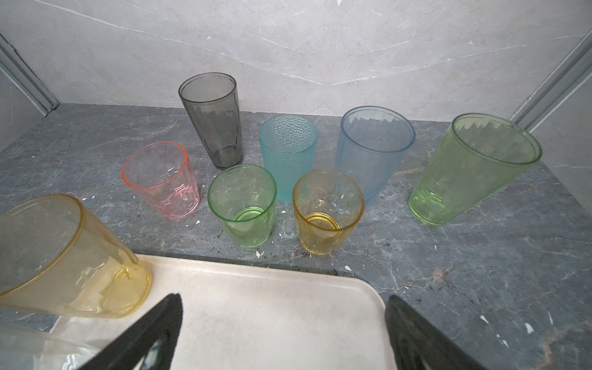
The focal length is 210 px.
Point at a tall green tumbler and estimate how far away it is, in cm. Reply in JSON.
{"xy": [506, 153], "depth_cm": 24.4}
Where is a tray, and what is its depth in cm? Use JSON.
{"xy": [264, 318], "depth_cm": 24.8}
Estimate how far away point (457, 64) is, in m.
0.414
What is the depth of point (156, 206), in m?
0.290
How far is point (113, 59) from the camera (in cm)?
47.7
